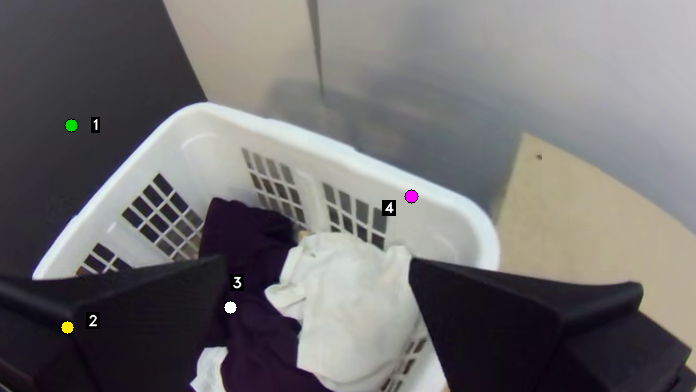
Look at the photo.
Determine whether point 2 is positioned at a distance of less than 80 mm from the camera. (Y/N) Y
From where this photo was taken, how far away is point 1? 596 mm
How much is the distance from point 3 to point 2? 341 mm
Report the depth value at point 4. 263 mm
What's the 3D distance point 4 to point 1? 891 mm
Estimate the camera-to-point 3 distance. 342 mm
